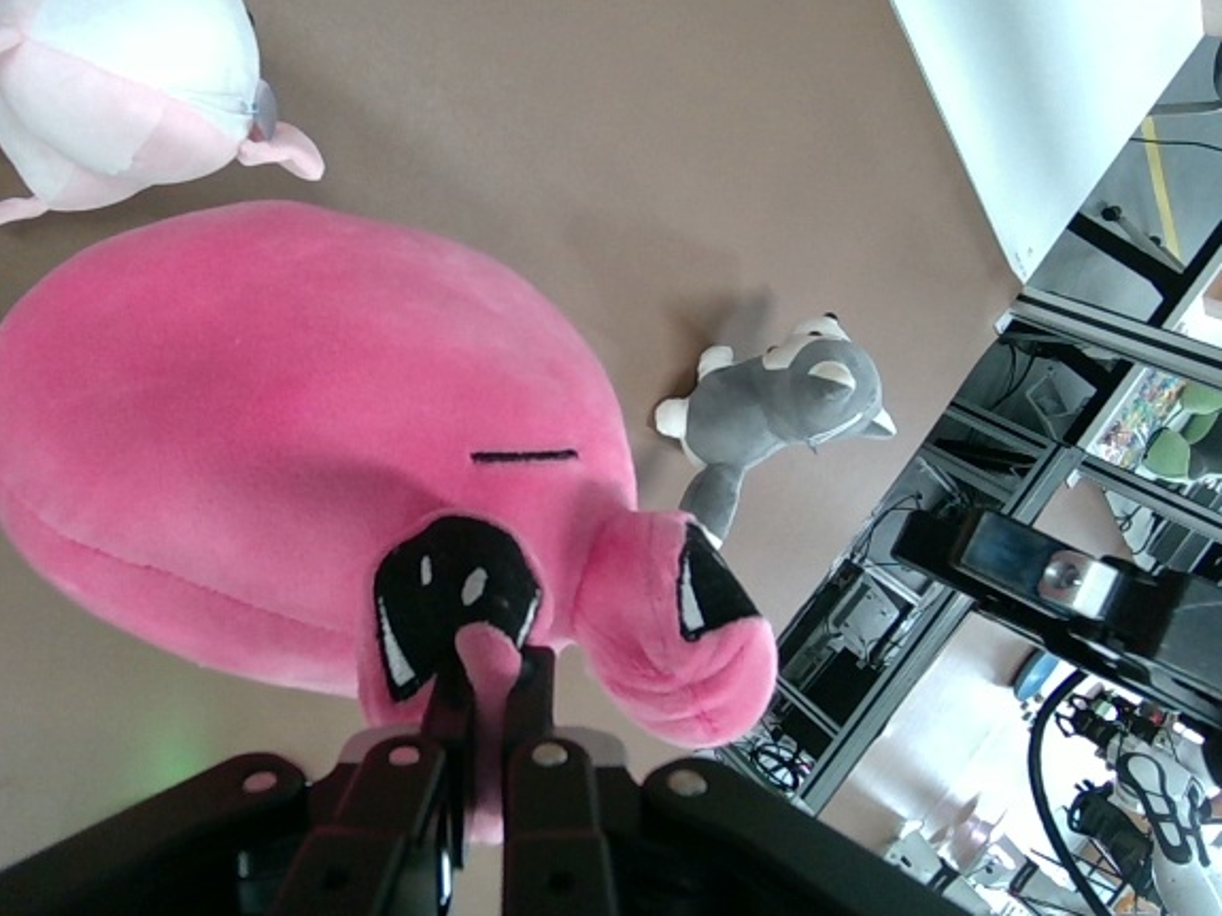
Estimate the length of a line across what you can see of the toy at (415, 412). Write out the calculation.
True size ≈ 12.2 cm
Opposite edges: (319, 690), (472, 251)
Apparent size = √((472 - 319)² + (690 - 251)²) = 465 px
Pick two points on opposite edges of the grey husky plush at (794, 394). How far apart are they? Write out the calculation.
True size ≈ 18.7 cm
Opposite edges: (693, 458), (864, 351)
Apparent size = √((864 - 693)² + (458 - 351)²) = 202 px
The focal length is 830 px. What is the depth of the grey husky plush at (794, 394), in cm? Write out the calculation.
Distance from the camera = focal length × true size / apparent size = 830 × 18.7 / 202 = 76.8 cm
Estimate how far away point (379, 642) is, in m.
0.157
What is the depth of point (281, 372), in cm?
19.1
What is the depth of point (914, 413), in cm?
112.4
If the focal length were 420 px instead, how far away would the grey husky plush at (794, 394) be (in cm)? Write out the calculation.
Distance from the camera = focal length × true size / apparent size = 420 × 18.7 / 202 = 38.9 cm
